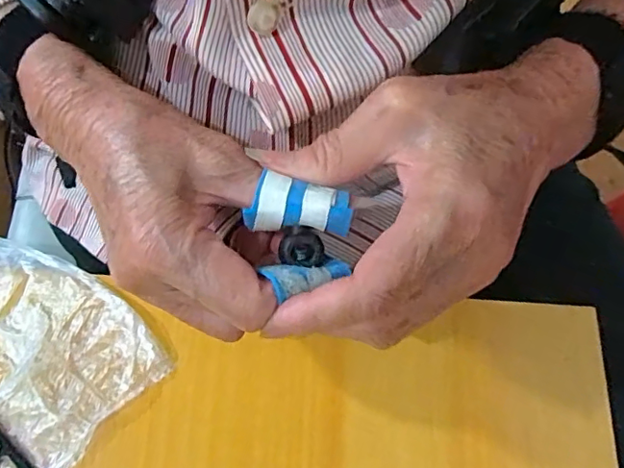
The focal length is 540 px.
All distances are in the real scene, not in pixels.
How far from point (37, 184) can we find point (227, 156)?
0.206 meters

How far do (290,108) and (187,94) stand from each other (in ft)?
0.189

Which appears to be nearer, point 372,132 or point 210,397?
point 372,132

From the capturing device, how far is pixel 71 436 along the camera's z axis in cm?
25.5

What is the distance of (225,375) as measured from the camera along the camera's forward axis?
0.903 ft

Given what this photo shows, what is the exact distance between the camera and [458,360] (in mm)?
285

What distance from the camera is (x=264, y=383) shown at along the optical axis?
27.4 centimetres

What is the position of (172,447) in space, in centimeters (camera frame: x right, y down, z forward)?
(-7.0, 10.8, 26.1)

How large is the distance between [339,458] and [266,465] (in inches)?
1.43

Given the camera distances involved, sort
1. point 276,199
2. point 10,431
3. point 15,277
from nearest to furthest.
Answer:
1. point 276,199
2. point 10,431
3. point 15,277

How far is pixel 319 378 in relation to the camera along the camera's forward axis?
0.278 metres

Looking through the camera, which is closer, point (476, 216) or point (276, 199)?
point (476, 216)

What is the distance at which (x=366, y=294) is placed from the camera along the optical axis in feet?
0.582

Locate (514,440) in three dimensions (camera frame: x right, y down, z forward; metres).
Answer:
(0.098, 0.101, 0.272)

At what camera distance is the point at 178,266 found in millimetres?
182

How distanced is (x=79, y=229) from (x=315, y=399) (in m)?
0.181

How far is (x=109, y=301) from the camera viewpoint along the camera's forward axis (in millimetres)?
281

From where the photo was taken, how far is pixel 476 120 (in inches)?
7.92

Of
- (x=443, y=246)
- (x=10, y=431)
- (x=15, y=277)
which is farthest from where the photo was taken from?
(x=15, y=277)

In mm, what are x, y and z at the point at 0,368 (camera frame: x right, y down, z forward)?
(-165, 71, 266)

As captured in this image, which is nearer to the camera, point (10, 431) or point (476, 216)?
point (476, 216)

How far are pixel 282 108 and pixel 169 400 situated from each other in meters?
0.159

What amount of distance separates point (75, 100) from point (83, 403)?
15.2 cm
